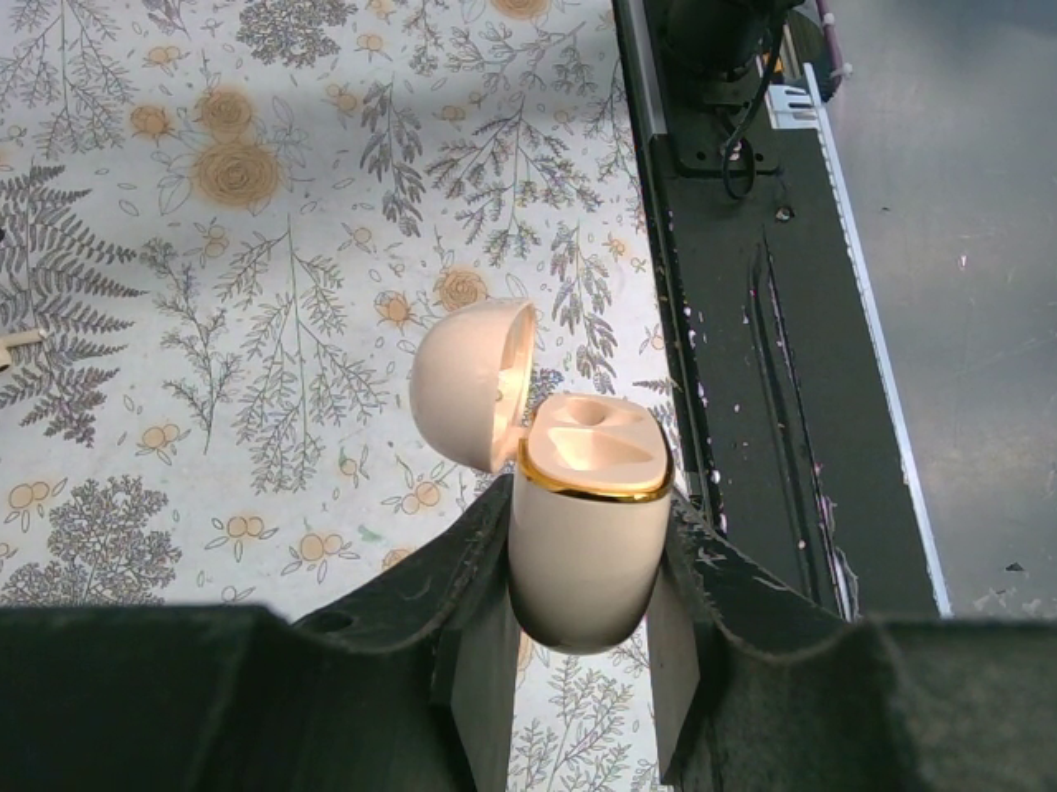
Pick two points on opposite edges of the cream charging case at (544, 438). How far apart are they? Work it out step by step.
True size ≈ 5.0 cm
Opposite edges: (474, 305), (640, 619)
Apparent size = √((640 − 474)² + (619 − 305)²) = 355 px
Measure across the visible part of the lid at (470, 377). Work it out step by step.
True size ≈ 2.2 cm
Opposite edges: (458, 462), (481, 302)
Apparent size = √((481 − 458)² + (462 − 302)²) = 162 px
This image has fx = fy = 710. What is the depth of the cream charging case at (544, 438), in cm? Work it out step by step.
Depth = focal length × true size / apparent size = 710 × 5.0 / 355 = 10.0 cm
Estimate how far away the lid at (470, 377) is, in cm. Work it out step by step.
Depth = focal length × true size / apparent size = 710 × 2.2 / 162 = 9.6 cm
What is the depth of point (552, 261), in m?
0.417
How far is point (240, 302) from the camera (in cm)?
37.3
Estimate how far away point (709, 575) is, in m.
0.092
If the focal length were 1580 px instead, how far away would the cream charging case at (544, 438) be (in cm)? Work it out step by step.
Depth = focal length × true size / apparent size = 1580 × 5.0 / 355 = 22.3 cm
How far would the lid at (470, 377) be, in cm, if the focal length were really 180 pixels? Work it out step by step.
Depth = focal length × true size / apparent size = 180 × 2.2 / 162 = 2.4 cm
